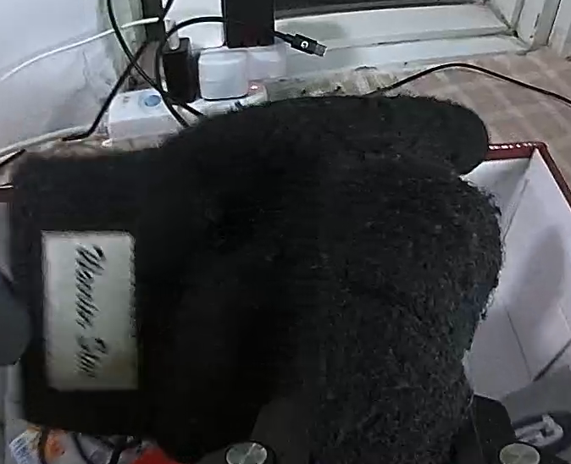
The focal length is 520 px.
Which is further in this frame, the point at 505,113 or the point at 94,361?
the point at 505,113

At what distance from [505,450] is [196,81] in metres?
0.336

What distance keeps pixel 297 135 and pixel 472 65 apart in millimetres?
404

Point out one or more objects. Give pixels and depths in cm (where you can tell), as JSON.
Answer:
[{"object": "black knitted glove", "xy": [296, 261]}, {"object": "open box", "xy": [558, 244], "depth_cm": 22.6}]

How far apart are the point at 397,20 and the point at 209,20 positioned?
0.219 m

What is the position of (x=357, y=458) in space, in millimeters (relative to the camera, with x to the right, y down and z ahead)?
(10, 36, 76)

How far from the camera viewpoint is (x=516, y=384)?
0.252 meters

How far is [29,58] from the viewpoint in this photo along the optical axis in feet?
1.114

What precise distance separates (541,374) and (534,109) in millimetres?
275

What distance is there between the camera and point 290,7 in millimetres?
464

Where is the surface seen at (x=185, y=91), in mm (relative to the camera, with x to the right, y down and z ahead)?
(-73, -99, 361)

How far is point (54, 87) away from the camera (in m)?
0.365

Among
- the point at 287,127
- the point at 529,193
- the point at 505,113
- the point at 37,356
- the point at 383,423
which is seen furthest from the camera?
the point at 505,113

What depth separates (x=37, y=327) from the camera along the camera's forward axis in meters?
0.105

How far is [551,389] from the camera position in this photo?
0.731ft

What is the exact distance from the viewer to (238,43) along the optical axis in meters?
0.364

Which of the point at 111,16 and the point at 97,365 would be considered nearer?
the point at 97,365

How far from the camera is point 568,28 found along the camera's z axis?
462 millimetres
